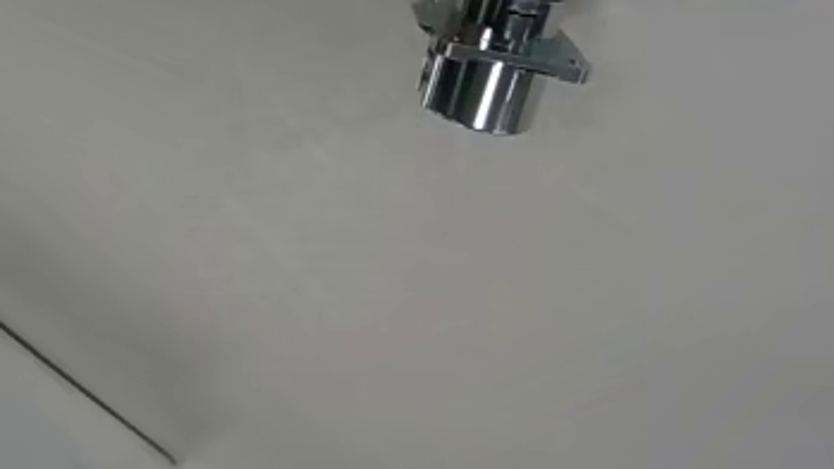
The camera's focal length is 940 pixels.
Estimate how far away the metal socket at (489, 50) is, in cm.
19.1
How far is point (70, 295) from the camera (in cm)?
40.7
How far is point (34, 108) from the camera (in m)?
0.330
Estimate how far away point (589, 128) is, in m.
0.226
